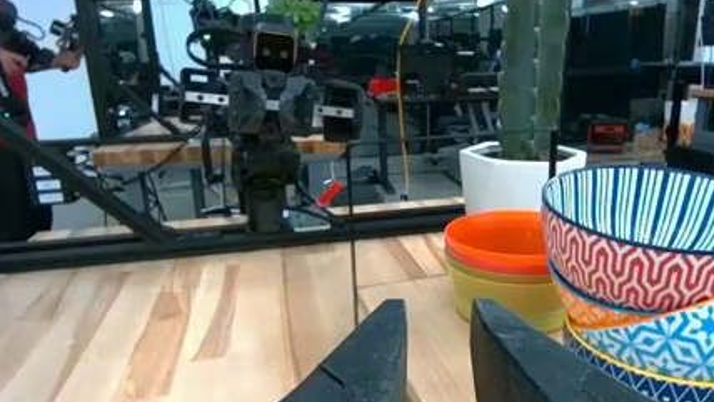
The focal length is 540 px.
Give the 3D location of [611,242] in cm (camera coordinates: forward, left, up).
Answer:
(23.4, -11.4, -1.9)

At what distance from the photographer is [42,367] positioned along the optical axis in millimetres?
476

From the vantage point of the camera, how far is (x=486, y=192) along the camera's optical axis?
0.599 meters

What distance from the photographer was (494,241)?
46.1 cm

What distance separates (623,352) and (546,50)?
390 millimetres

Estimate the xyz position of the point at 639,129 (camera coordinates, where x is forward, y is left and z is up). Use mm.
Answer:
(5382, -2891, 732)

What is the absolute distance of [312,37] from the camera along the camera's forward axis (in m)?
0.636

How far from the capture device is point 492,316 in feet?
0.310

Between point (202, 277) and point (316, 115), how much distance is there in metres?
0.237

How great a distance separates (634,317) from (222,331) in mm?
388

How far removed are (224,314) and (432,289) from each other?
0.722ft

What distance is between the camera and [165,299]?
0.606 meters

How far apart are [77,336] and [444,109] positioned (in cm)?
489.8

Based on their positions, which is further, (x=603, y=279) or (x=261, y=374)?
(x=261, y=374)

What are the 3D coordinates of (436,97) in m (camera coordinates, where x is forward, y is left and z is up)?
(4.542, -0.667, 0.851)

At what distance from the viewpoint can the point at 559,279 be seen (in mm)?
272

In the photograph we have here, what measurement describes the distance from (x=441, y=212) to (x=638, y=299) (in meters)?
0.602

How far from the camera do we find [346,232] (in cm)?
76.9

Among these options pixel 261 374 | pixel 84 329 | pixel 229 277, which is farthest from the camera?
pixel 229 277

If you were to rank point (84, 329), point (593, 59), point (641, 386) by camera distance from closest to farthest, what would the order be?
point (641, 386), point (84, 329), point (593, 59)

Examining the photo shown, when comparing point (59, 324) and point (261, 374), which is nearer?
point (261, 374)

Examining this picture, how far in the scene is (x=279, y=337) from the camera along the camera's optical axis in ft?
1.644

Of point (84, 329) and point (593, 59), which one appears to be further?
point (593, 59)
